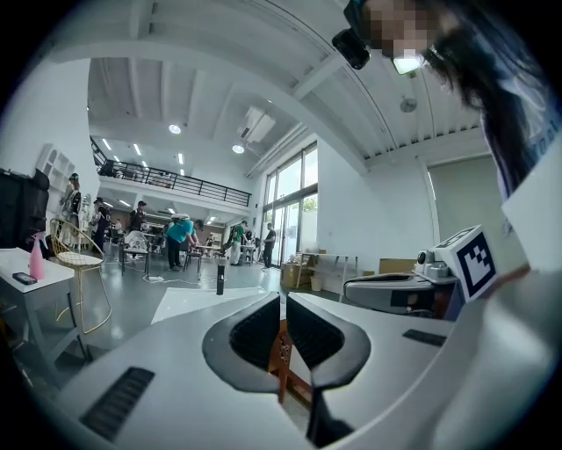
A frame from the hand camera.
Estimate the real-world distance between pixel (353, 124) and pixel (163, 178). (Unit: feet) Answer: 23.1 feet
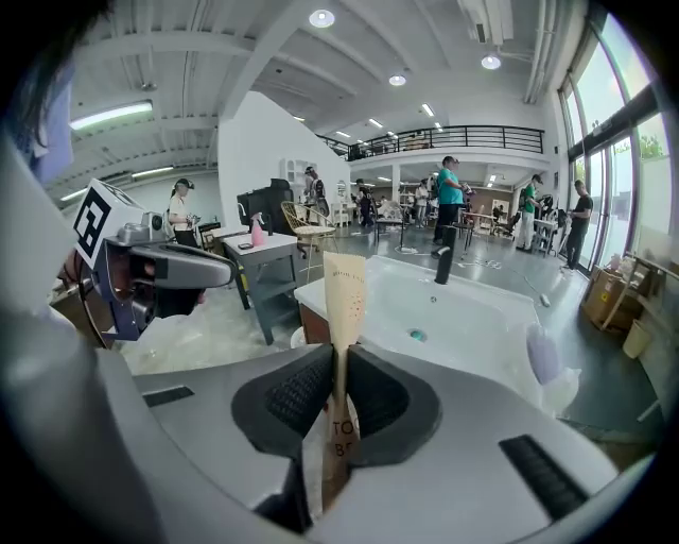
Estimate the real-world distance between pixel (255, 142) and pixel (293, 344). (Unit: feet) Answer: 12.6 feet
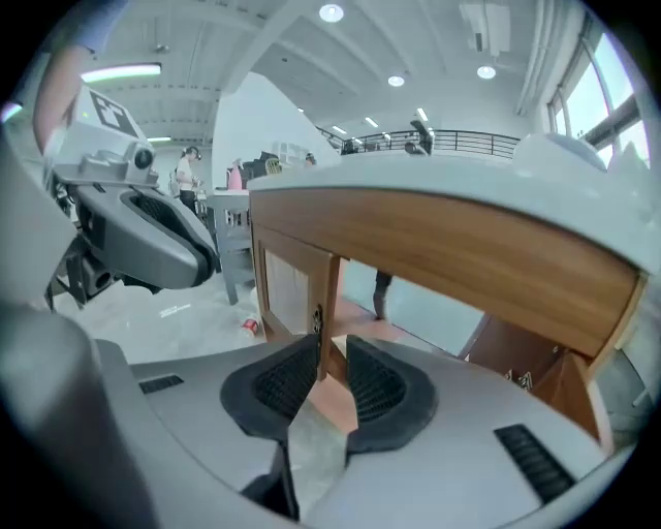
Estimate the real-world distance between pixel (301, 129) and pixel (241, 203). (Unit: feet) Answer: 13.6 feet
